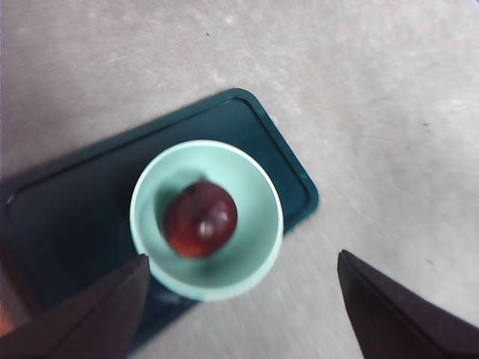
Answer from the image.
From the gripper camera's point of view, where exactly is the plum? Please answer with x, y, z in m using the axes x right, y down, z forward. (-0.034, 0.030, 0.264)
